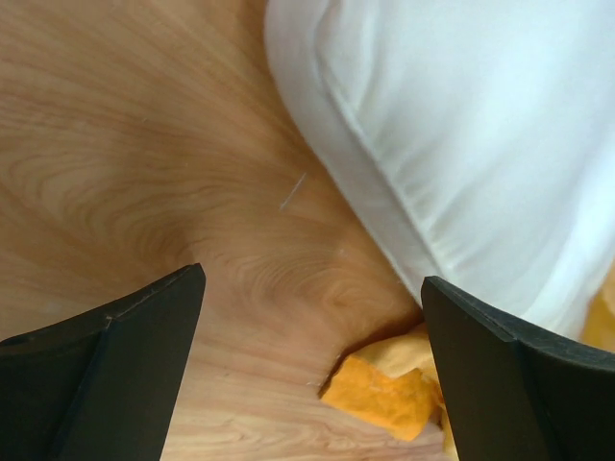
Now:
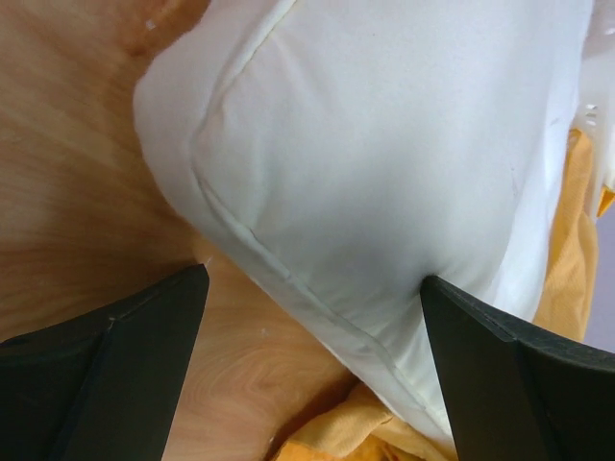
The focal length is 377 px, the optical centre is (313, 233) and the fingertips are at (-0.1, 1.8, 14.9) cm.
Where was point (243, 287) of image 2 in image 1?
[328, 207]
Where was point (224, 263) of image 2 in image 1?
[315, 181]
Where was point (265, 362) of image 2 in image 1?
[341, 281]
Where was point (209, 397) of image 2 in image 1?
[292, 297]
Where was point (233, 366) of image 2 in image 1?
[314, 276]
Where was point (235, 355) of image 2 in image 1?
[317, 267]
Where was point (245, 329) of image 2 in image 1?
[327, 245]
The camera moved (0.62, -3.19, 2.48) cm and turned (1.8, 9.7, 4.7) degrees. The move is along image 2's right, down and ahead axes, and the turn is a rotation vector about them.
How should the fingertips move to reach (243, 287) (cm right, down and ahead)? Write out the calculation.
Same point in image 1: (328, 207)
Lens distortion: small
Without the rotation = (328, 207) rotated by (-1.8, -9.7, -4.7) degrees = (262, 220)
Parallax in y = 220 - 287 = -67 px
Pixels from centre = 220 - 233 = -13 px
Depth = (focal length · move down - pixels from centre · move ahead) / parallax = (377 · (-3.19) - (-13) · 2.48) / (-67) = (-1202.63 - (-32.24)) / (-67) = -1170.39 / (-67) = 17.5 cm
Right of the camera = (x - centre x) · depth / focal length = (243 - 313) · 17.5 / 377 = -3.2 cm
Down from the camera = (y - centre y) · depth / focal length = (287 - 233) · 17.5 / 377 = 2.5 cm
From the fingertips = (right, down, depth) - fingertips = (-3.2, 2.5, 17.5) - (-0.1, 1.8, 14.9) = (-3.1, 0.7, 2.6) cm
Would closing now pinch that exact spot? no
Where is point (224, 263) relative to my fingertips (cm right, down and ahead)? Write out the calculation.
Same point in image 1: (315, 181)
Lens distortion: small
Without the rotation = (315, 181) rotated by (-1.8, -9.7, -4.7) degrees = (247, 195)
Parallax in y = 195 - 263 = -68 px
Pixels from centre = 195 - 233 = -38 px
Depth = (focal length · move down - pixels from centre · move ahead) / parallax = (377 · (-3.19) - (-38) · 2.48) / (-68) = (-1202.63 - (-94.24)) / (-68) = -1108.39 / (-68) = 16.3 cm
Right of the camera = (x - centre x) · depth / focal length = (224 - 313) · 16.3 / 377 = -3.8 cm
Down from the camera = (y - centre y) · depth / focal length = (263 - 233) · 16.3 / 377 = 1.3 cm
From the fingertips = (right, down, depth) - fingertips = (-3.8, 1.3, 16.3) - (-0.1, 1.8, 14.9) = (-3.7, -0.5, 1.4) cm
Would closing now pinch that exact spot? maybe
